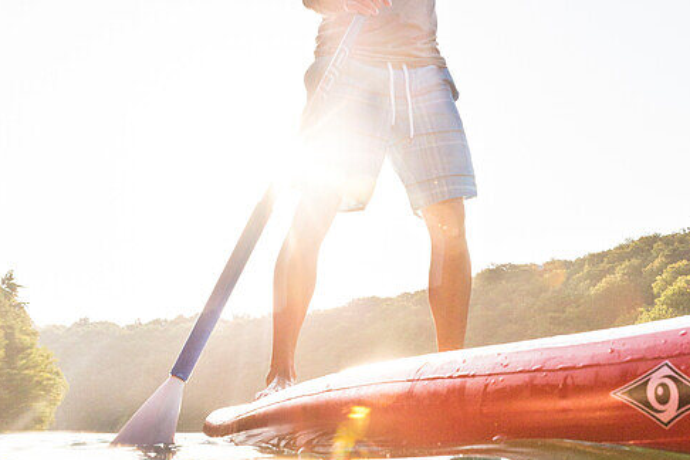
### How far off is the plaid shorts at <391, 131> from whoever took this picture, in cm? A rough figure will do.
318 cm

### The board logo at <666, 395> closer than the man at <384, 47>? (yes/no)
yes

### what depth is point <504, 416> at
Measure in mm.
2225 mm

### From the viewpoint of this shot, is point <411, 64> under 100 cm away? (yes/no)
no

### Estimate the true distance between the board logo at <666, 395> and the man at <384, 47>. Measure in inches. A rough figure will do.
60 in

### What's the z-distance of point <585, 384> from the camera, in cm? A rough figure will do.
210 cm

